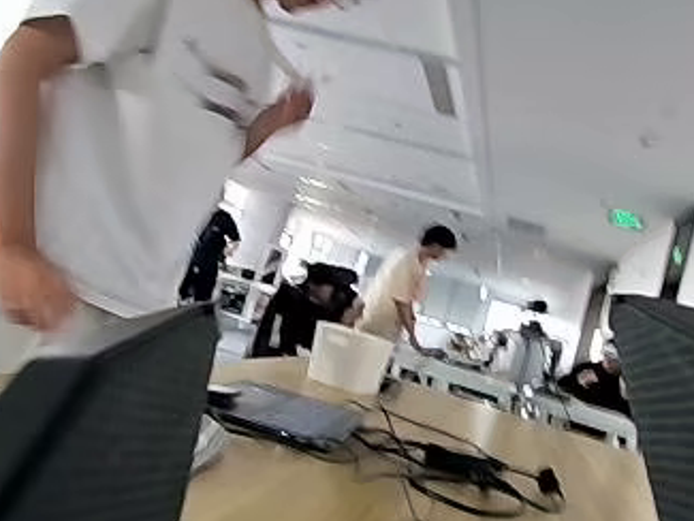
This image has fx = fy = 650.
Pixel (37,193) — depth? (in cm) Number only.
93.9
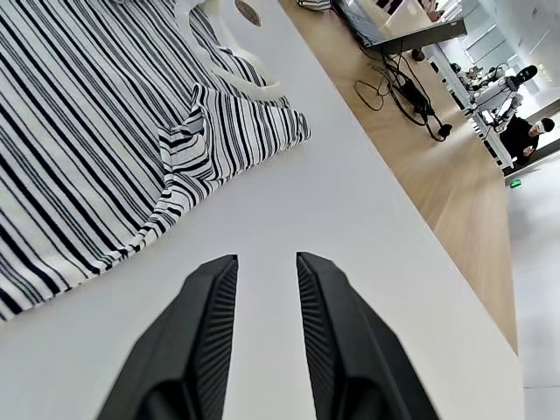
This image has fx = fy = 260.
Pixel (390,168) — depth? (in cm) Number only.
47.1
